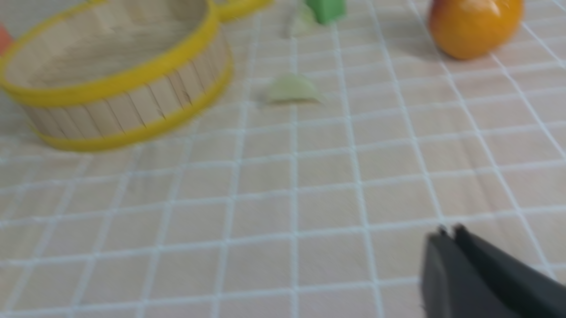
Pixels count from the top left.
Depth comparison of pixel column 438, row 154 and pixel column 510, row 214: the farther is pixel column 438, row 154.
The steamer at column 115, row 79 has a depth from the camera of 34 cm.
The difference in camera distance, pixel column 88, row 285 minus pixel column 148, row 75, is -7 cm.
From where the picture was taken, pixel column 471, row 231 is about 25 cm away.
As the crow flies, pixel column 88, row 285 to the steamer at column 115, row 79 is 17 cm.
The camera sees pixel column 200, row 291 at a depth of 26 cm.
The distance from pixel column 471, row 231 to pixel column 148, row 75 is 28 cm.
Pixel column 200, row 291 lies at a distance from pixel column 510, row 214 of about 21 cm.
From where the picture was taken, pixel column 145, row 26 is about 50 cm away.
